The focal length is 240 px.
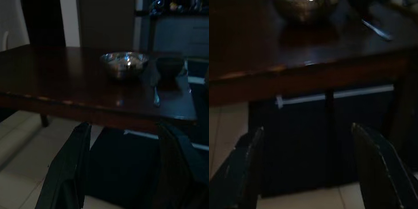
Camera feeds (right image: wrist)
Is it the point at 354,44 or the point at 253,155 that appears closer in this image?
the point at 253,155

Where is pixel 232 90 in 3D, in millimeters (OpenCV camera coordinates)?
(-147, -27, 415)

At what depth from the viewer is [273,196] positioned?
34.89 inches

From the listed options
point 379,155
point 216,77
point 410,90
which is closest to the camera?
point 379,155

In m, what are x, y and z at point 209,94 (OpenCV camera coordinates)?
(-0.188, -0.018, 0.409)

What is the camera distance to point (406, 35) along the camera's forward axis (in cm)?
49.8

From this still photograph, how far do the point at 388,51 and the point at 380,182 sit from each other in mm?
409

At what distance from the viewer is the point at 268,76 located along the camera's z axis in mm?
412

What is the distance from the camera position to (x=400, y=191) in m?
0.072

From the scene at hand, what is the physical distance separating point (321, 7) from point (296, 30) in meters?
0.072

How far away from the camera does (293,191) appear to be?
90.0cm

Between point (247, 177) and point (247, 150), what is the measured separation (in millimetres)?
12

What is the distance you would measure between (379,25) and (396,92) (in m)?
0.157

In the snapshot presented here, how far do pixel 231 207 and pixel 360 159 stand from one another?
0.060m

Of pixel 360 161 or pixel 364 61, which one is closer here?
pixel 360 161

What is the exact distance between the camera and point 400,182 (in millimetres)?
74

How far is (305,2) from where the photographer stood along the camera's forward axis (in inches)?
19.56

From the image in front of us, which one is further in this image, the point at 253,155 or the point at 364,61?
the point at 364,61

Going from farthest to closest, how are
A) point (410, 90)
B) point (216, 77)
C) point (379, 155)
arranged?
point (410, 90) → point (216, 77) → point (379, 155)

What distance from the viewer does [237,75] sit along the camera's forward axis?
15.60 inches

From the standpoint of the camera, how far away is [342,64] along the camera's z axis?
440 millimetres

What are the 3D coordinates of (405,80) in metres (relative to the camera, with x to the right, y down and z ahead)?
(0.194, -0.050, 0.515)

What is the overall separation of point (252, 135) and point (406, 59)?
450mm
